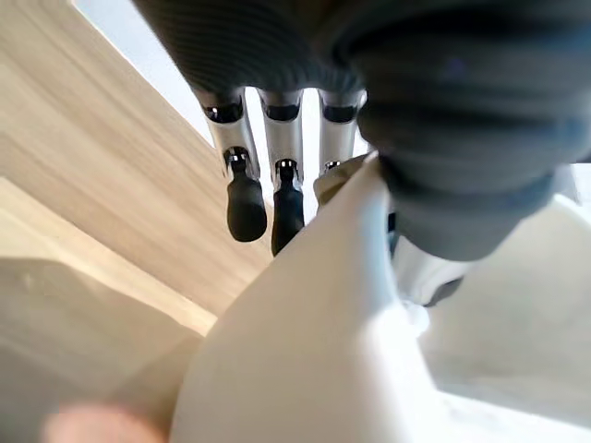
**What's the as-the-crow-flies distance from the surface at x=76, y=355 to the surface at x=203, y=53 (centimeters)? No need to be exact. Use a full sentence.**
The distance of the surface at x=76, y=355 from the surface at x=203, y=53 is about 11 centimeters.

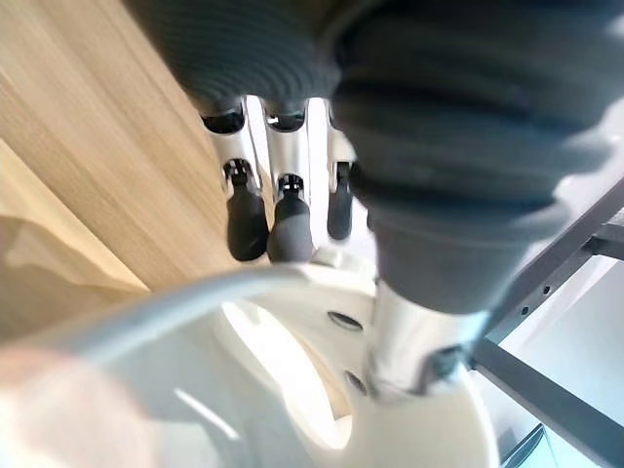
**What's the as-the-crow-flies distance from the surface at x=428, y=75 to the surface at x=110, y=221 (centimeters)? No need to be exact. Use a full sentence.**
The distance of the surface at x=428, y=75 from the surface at x=110, y=221 is about 15 centimeters.

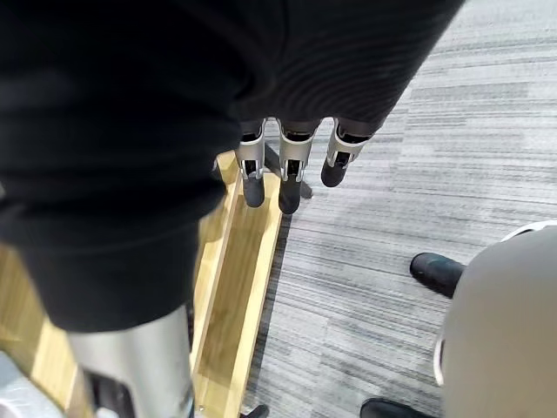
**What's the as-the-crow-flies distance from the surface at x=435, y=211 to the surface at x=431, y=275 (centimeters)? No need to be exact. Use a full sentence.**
The distance of the surface at x=435, y=211 from the surface at x=431, y=275 is about 13 centimeters.

